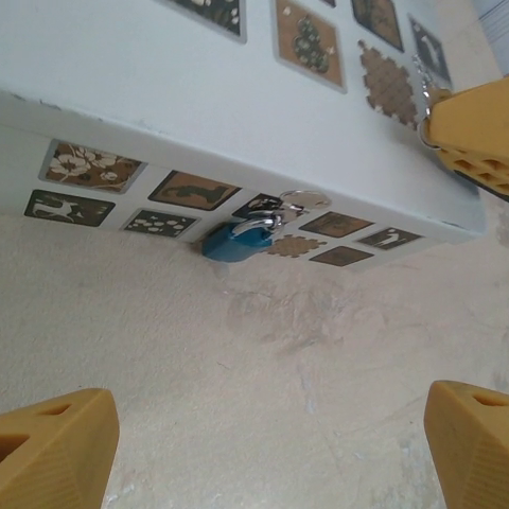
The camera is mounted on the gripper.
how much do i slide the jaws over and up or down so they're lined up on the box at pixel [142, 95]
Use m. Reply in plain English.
Approximately 0.035 meters to the left and 0.061 meters up.
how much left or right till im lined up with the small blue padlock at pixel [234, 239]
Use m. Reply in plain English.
Approximately 0.014 meters to the left.
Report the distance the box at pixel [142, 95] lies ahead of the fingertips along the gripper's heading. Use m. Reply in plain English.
Close to 0.052 meters.
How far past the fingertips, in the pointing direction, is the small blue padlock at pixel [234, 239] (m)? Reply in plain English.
0.097 meters from the fingertips.
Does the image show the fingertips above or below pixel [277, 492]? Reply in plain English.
The fingertips appear above pixel [277, 492] in the image.
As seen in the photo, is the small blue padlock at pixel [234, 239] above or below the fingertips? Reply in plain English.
In the photo, the small blue padlock at pixel [234, 239] is above the fingertips.
